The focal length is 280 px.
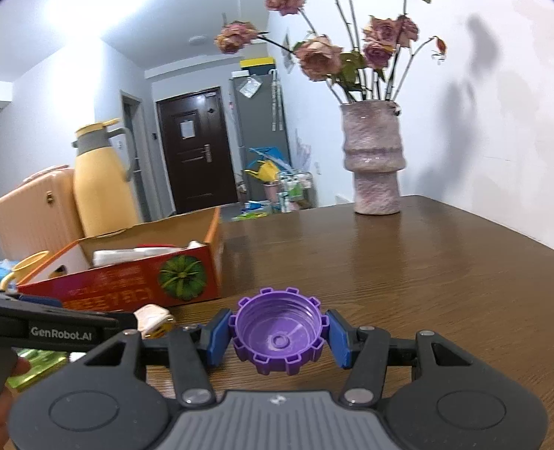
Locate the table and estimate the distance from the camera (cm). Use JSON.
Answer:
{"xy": [445, 298], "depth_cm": 24.5}

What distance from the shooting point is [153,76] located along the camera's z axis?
401.3cm

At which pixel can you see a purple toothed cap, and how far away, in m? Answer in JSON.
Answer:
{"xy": [278, 333], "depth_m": 0.133}

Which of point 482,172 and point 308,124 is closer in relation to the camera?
point 482,172

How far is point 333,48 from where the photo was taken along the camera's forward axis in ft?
1.16

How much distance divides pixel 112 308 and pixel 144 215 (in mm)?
3848

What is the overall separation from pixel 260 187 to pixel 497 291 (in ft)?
9.56

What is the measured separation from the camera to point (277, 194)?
2.58m

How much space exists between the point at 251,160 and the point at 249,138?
0.25 metres

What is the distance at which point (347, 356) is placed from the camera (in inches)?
3.56

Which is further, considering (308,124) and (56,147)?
(56,147)

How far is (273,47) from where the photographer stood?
274.3cm

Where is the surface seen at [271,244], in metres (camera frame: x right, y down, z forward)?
(-0.009, 0.034, 0.474)

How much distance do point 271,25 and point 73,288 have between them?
330.3 centimetres

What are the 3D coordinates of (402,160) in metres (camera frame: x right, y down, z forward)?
(0.258, -0.139, 0.521)

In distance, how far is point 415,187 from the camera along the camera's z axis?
738 mm

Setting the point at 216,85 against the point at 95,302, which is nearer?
the point at 95,302

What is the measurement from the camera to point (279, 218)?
626mm

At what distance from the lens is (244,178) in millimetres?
3125
